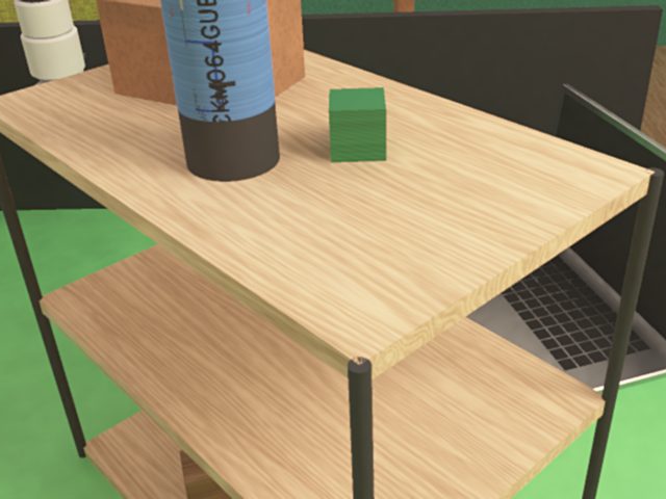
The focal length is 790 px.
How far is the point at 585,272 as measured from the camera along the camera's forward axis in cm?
103.5

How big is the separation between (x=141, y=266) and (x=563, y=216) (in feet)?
1.45

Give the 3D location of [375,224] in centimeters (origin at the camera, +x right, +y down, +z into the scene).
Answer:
(2.3, -1.4, 44.0)

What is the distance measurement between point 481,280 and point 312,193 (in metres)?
0.13

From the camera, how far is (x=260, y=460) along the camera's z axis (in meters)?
0.55

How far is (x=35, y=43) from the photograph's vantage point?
970 mm

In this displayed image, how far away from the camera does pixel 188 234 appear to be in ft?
1.44

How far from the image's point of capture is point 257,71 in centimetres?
46.1

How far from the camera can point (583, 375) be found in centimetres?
87.2

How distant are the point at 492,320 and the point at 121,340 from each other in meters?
0.47

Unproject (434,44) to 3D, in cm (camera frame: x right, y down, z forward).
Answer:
(14.0, -28.3, 109.3)

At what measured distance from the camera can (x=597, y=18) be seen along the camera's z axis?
3.498 ft

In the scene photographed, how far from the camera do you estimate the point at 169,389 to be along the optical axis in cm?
60.8

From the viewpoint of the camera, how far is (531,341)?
924mm

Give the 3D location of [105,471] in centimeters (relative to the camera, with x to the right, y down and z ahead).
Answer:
(-22.3, 21.8, 78.6)
